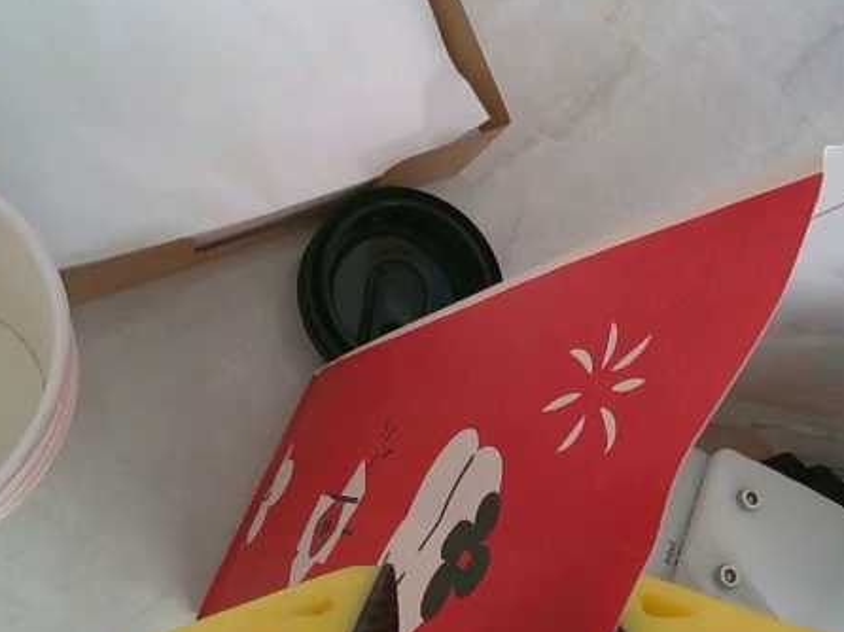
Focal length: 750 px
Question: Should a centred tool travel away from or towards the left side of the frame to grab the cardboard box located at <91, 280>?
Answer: towards

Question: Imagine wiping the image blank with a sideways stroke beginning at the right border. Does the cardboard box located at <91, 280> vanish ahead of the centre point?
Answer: no

